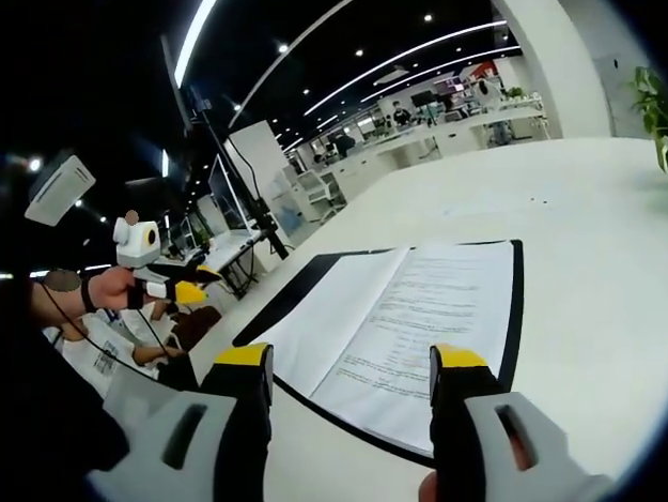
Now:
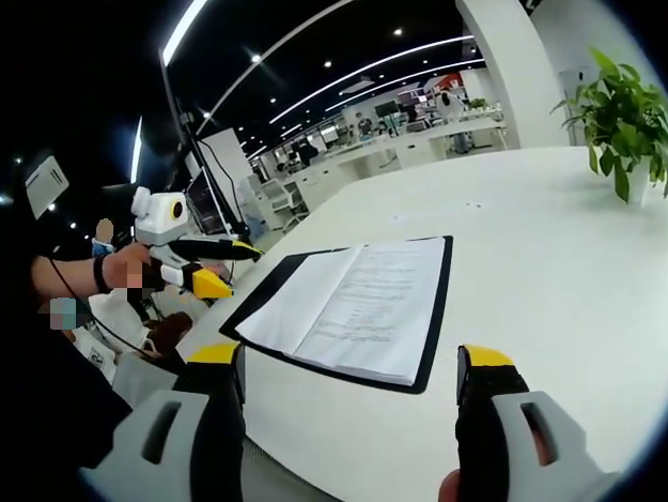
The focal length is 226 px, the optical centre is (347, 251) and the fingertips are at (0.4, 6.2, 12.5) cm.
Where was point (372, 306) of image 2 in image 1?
[420, 340]
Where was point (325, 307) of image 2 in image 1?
[356, 335]
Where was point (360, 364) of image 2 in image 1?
[398, 432]
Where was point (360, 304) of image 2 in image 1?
[404, 336]
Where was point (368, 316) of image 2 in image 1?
[414, 355]
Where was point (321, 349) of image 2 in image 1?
[346, 399]
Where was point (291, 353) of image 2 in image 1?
[306, 396]
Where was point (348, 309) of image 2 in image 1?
[388, 342]
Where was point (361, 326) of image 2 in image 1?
[404, 372]
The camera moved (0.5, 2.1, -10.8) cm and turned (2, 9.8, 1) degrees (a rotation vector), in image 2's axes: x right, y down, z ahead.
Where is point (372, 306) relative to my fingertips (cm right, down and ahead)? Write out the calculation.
Match in image 1: (420, 340)
Lens distortion: too large to triangulate
Estimated depth ≈ 34.2 cm
Right of the camera ≈ 3.8 cm
Down from the camera ≈ 8.6 cm
Offset = (right, down, depth) - fingertips = (3.8, 8.6, 34.2) - (0.4, 6.2, 12.5) = (3.4, 2.4, 21.7) cm
Between the fingers? no
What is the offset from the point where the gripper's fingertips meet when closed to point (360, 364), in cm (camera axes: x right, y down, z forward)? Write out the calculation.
Match in image 1: (398, 432)
Lens distortion: too large to triangulate
Estimated depth ≈ 25.3 cm
Right of the camera ≈ 1.6 cm
Down from the camera ≈ 13.9 cm
Offset = (right, down, depth) - fingertips = (1.6, 13.9, 25.3) - (0.4, 6.2, 12.5) = (1.2, 7.7, 12.8) cm
Between the fingers? no
